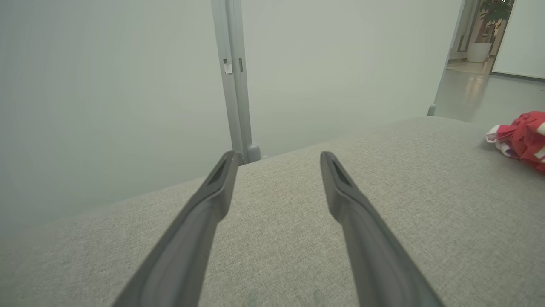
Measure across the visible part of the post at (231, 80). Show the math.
True span ~ 6.9 cm
Edge pixels: (222, 82), (247, 79)
Span in pixels = sqrt((247 - 222)**2 + (82 - 79)**2) = 25 px
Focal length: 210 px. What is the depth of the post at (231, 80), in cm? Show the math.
Distance from the camera = focal length * true span / span in pixels = 210 * 6.9 / 25 = 58.0 cm
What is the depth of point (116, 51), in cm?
41.8
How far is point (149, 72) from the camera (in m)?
0.459
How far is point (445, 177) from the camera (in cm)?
27.1
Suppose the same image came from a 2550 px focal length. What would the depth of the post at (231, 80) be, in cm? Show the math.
Distance from the camera = focal length * true span / span in pixels = 2550 * 6.9 / 25 = 703.8 cm
